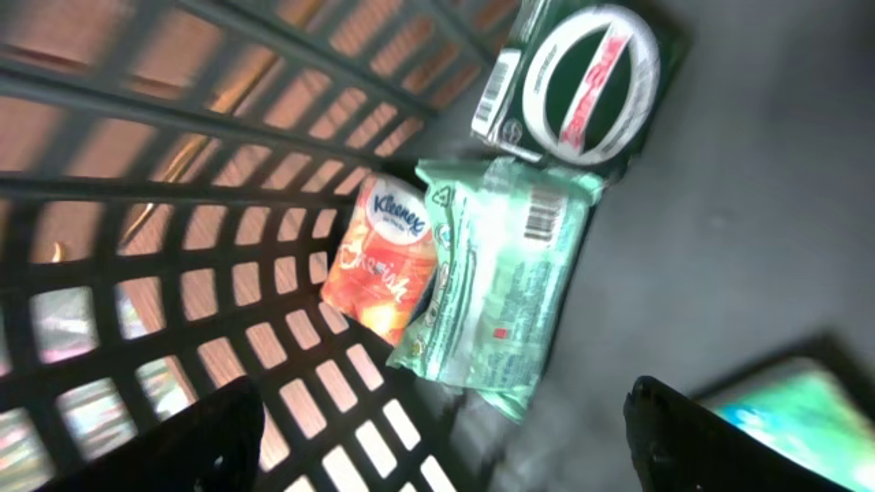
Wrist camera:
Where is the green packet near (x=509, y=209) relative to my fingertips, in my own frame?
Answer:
right 3 cm, up 0 cm, forward 10 cm
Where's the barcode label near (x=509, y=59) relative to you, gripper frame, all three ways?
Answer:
right 3 cm, up 6 cm, forward 10 cm
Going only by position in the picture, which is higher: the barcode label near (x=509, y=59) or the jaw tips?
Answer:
the barcode label near (x=509, y=59)
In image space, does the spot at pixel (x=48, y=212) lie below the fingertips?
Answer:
no
